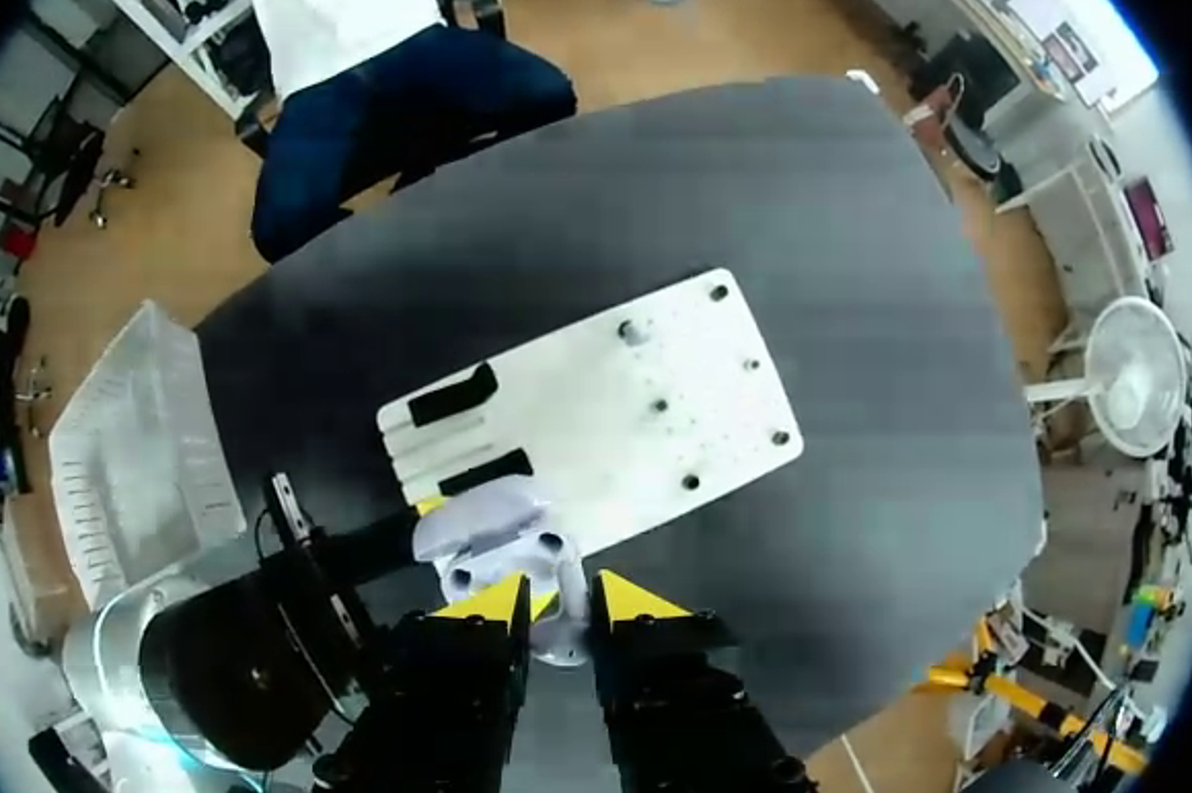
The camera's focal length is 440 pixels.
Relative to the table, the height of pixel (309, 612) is 17.6 centimeters.
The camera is 32.0 centimeters above the table.
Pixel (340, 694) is 18.1 centimeters above the table.
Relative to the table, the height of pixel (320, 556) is 17.0 centimeters.
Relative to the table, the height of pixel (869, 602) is 0.0 centimeters.
